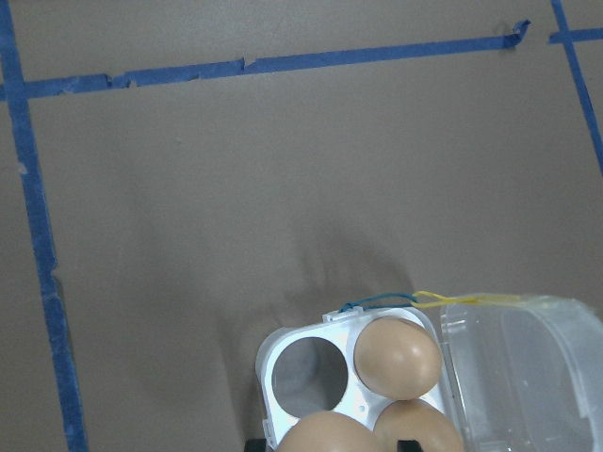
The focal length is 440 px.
Point to the held egg. Don't guess: give 'NOT_FOUND' if it isn't shown. (x=325, y=436)
Find the distance between the spot at (x=305, y=121) and the camera. Tell me briefly. Approximately 28.4 cm.
How far away does the spot at (x=166, y=215) sit from the point where this was shot? Answer in a sentence. That's 25.4 cm.
